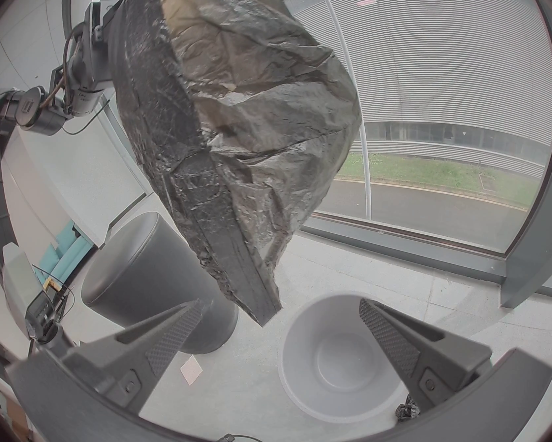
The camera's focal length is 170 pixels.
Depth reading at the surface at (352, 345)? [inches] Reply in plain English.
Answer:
The surface at (352, 345) sits about 14.0 inches away.
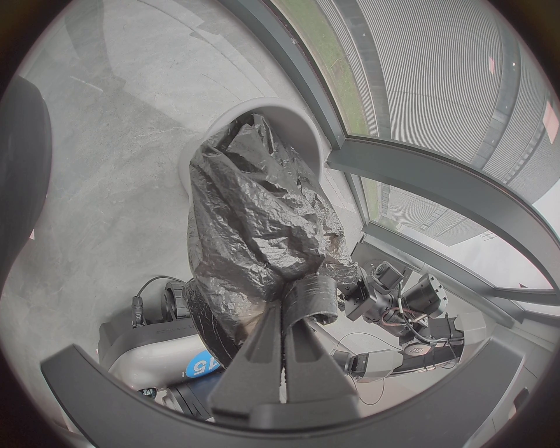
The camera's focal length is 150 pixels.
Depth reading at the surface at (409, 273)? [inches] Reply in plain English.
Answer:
The surface at (409, 273) sits about 54.9 inches away.
